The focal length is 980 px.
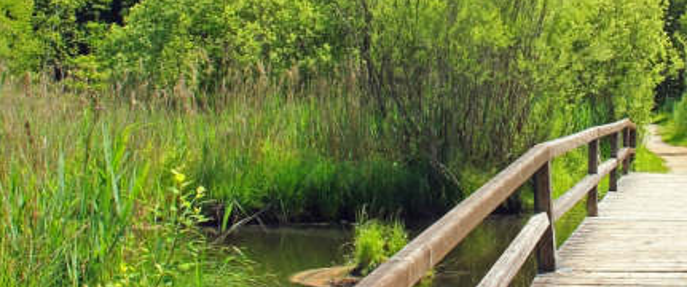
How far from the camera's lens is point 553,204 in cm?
567

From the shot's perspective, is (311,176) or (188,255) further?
(311,176)

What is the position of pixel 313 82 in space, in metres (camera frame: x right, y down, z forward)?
(-0.37, -0.76, 12.23)

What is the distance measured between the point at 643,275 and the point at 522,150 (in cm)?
641

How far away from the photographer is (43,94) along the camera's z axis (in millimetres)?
6245

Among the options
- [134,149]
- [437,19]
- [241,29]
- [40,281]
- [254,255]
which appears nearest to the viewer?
[40,281]

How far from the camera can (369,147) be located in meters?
11.5

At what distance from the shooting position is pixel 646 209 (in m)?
8.32

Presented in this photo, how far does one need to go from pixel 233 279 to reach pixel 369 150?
5777 mm

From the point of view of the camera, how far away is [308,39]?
27475 millimetres

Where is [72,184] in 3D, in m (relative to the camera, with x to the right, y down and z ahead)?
(-1.30, 0.20, 4.87)

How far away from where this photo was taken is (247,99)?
12.1m

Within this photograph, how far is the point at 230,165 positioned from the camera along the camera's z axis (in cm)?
1118

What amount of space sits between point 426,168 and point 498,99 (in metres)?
1.17

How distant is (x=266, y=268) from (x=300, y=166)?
10.2 feet

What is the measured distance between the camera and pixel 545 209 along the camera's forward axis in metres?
5.31

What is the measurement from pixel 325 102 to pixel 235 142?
1.23m

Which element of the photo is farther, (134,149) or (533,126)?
(533,126)

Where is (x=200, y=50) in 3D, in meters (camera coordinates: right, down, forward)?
(-1.72, -1.12, 12.04)

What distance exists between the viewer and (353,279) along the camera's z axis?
777 centimetres

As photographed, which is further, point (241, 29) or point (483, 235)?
point (241, 29)

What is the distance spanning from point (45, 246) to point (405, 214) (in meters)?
7.04

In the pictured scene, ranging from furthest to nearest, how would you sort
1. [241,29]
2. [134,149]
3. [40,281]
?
[241,29] → [134,149] → [40,281]
